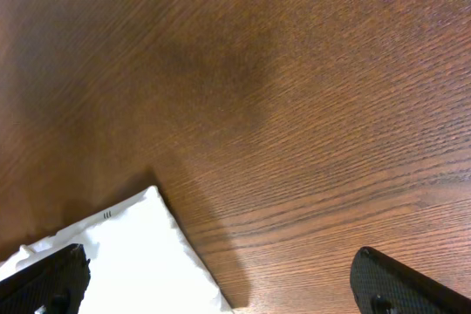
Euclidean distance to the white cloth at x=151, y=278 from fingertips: 218 millimeters
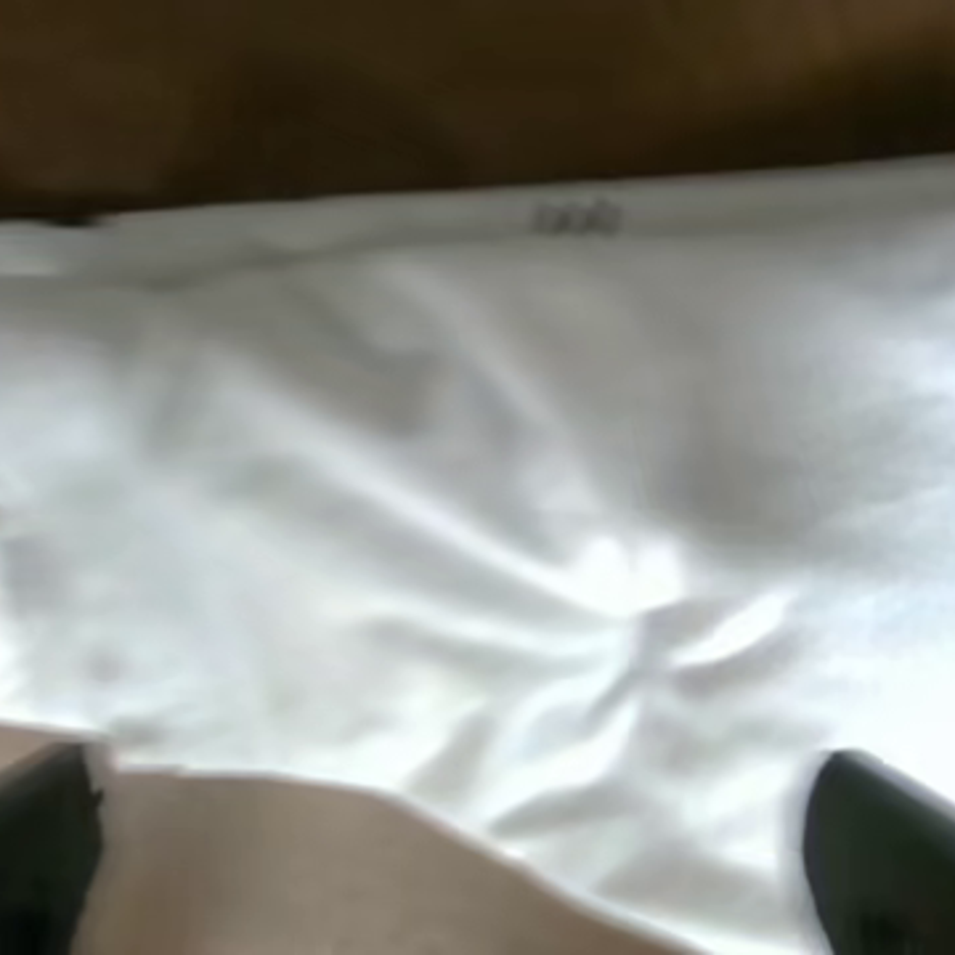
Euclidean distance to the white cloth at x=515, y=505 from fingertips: 85 millimeters
